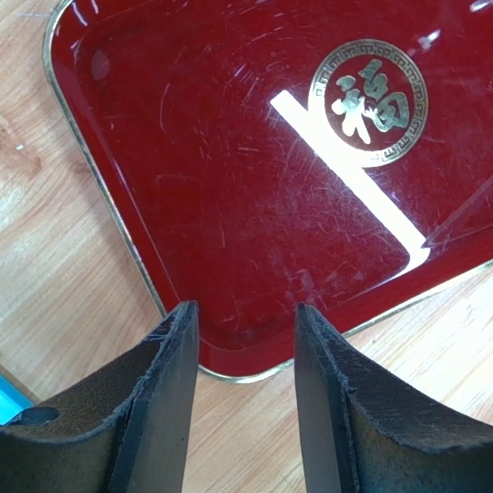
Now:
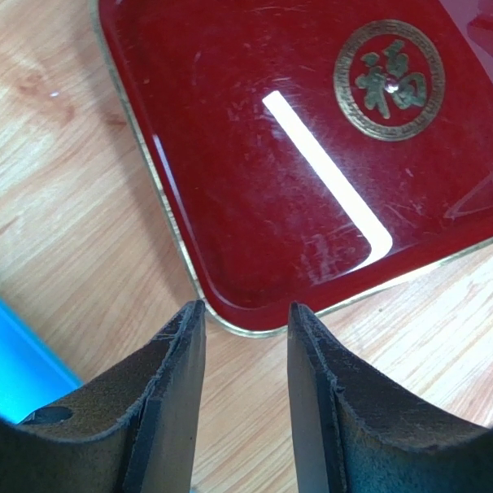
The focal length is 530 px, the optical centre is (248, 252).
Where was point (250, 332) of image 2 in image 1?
[236, 377]
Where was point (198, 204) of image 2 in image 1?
[174, 248]
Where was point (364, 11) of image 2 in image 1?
[337, 33]
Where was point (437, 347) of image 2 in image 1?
[436, 375]
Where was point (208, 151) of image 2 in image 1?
[181, 193]
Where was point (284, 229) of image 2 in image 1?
[266, 266]
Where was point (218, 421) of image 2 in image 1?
[211, 465]
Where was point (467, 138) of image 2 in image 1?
[456, 156]
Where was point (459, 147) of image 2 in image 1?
[447, 167]
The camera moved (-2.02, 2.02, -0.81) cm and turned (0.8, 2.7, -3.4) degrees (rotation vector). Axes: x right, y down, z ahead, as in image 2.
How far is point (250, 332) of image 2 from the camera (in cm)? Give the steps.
Match in image 1: (236, 377)
Lens distortion: small
Without the rotation = (236, 377) rotated by (-0.8, -2.7, 3.4) degrees = (203, 383)
Shift in y = 383 - 332 = 51 px
Pixels from centre = 383 - 252 = 131 px
Depth = (focal length × move down - pixels from centre × move ahead) / shift = (530 × 2.02 - 131 × (-0.81)) / 51 = (1070.6 - (-106.11)) / 51 = 1176.71 / 51 = 23.1 cm
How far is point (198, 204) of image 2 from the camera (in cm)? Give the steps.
Match in image 1: (174, 248)
Lens distortion: small
Without the rotation = (174, 248) rotated by (-0.8, -2.7, 3.4) degrees = (149, 250)
Shift in x = 149 - 198 = -49 px
Pixels from centre = 149 - 248 = -99 px
Depth = (focal length × move right - pixels from centre × move ahead) / shift = (530 × (-2.02) - (-99) × (-0.81)) / (-49) = (-1070.6 - 80.19) / (-49) = -1150.79 / (-49) = 23.5 cm
